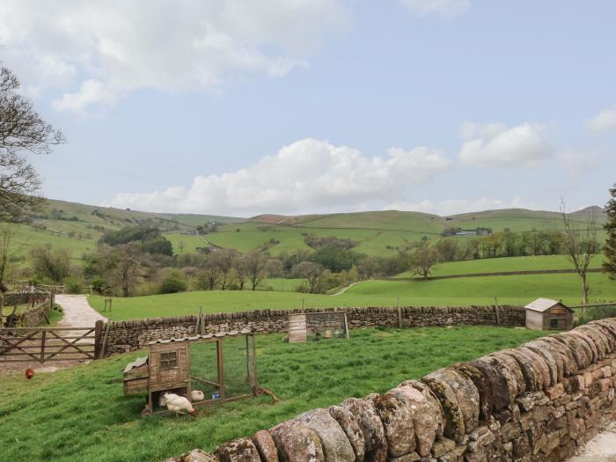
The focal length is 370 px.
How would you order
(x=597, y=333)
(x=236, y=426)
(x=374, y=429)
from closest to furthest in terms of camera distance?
1. (x=374, y=429)
2. (x=597, y=333)
3. (x=236, y=426)

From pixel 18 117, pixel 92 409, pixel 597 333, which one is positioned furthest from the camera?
pixel 18 117

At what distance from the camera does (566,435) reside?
5.12m

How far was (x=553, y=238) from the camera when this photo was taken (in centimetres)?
7731

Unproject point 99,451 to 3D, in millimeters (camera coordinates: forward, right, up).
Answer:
(7348, -4188, -4445)

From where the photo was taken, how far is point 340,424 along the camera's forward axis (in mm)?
3268

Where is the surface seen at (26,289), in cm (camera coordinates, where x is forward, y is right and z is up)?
(3616, -2784, -584)

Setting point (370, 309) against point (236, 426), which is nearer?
point (236, 426)

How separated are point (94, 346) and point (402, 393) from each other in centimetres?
1887

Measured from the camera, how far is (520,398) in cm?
447

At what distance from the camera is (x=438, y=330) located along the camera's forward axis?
20578mm

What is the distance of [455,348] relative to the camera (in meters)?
14.8

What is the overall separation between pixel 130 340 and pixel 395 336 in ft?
45.3

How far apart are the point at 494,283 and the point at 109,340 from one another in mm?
48024

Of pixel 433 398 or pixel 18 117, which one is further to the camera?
pixel 18 117

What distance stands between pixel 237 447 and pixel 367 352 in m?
12.2

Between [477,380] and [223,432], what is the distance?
18.5 ft

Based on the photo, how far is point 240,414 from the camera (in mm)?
8891

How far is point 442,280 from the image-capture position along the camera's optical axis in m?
59.4

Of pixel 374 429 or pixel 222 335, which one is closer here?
pixel 374 429

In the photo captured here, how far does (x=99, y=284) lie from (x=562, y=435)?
64036 millimetres

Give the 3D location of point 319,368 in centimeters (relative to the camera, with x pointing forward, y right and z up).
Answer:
(1229, 37, -462)

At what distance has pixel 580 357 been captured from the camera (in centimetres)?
539
